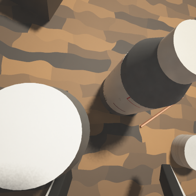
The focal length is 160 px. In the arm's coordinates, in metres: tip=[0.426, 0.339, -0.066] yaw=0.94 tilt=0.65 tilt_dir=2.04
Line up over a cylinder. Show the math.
Cylinder: pixel (191, 152)
Where the gripper would land if lowered straight down: (107, 165)
Error right in the image ≈ 0.085 m
Error up in the image ≈ 0.013 m
Image right, in the arm's axes = (cos(yaw), sin(yaw)) = (cos(0.94), sin(0.94)) = (0.590, 0.808)
Image up, in the arm's axes = (-sin(yaw), cos(yaw)) = (-0.808, 0.590)
Move = error right × image right + error up × image up = 0.085 × (0.590, 0.808) + 0.013 × (-0.808, 0.590) = (0.040, 0.076) m
Target = tip + move = (0.426, 0.339) + (0.040, 0.076) = (0.466, 0.415) m
Distance to move = √(0.040² + 0.076²) = 0.086 m
Lined up to begin with (within 0.02 m)? 0.086 ≥ 0.02, so no
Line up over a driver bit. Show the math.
Driver bit: pixel (155, 116)
Where the gripper would land if lowered straight down: (107, 165)
Error right in the image ≈ 0.057 m
Error up in the image ≈ 0.051 m
Image right, in the arm's axes = (cos(yaw), sin(yaw)) = (cos(0.94), sin(0.94)) = (0.590, 0.808)
Image up, in the arm's axes = (-sin(yaw), cos(yaw)) = (-0.808, 0.590)
Move = error right × image right + error up × image up = 0.057 × (0.590, 0.808) + 0.051 × (-0.808, 0.590) = (-0.008, 0.076) m
Target = tip + move = (0.426, 0.339) + (-0.008, 0.076) = (0.418, 0.415) m
Distance to move = √((-0.008)² + 0.076²) = 0.076 m
Lined up to begin with (within 0.02 m)? 0.076 ≥ 0.02, so no
